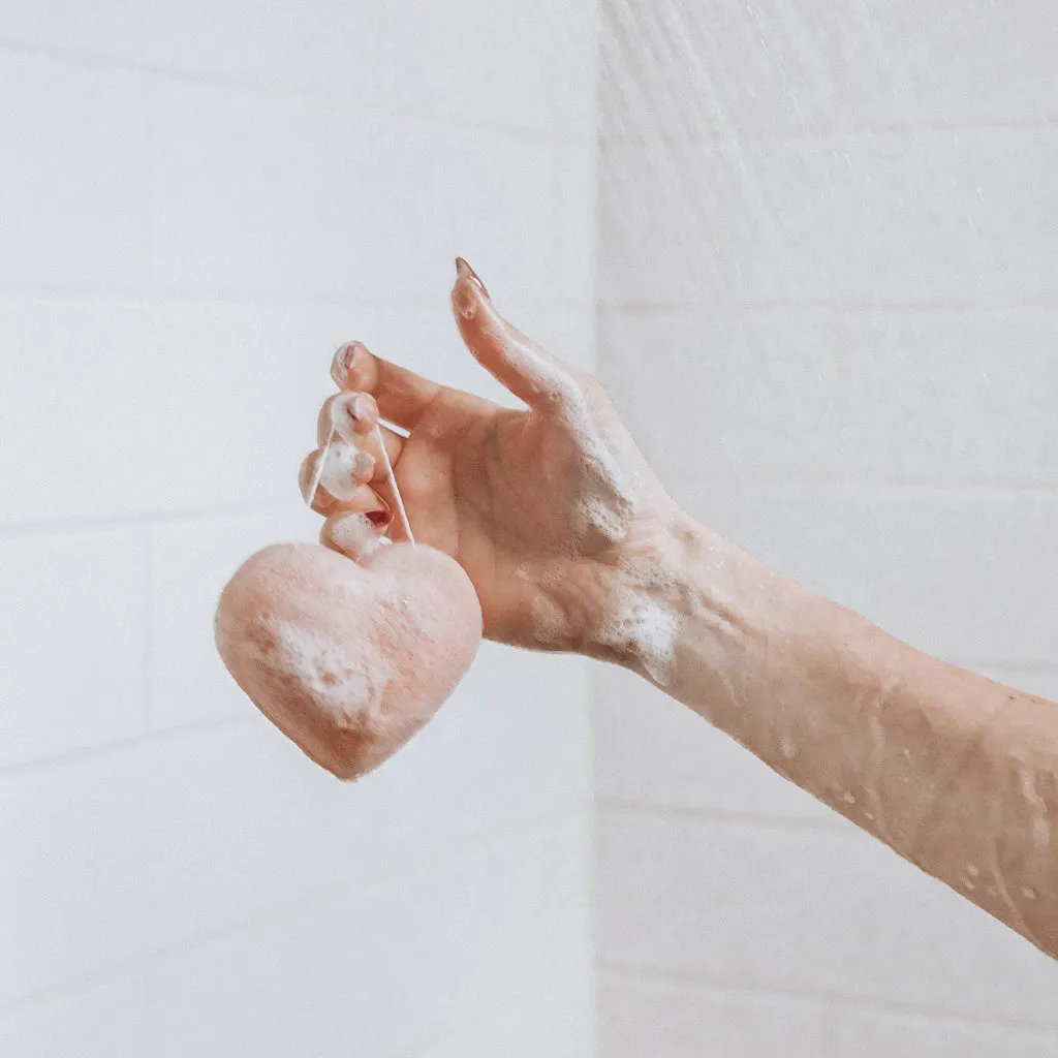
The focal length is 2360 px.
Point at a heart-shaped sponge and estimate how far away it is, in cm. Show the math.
Location: (349, 646)
Endpoints: (218, 646), (478, 644)
Apparent span = sqrt((478 - 218)**2 + (646 - 644)**2) = 260 px
Real span ~ 9.3 cm
Distance from the camera = focal length * real span / apparent span = 2360 * 9.3 / 260 = 84.4 cm
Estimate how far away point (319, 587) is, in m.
0.837
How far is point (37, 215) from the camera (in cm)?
107.9
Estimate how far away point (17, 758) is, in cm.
108.9
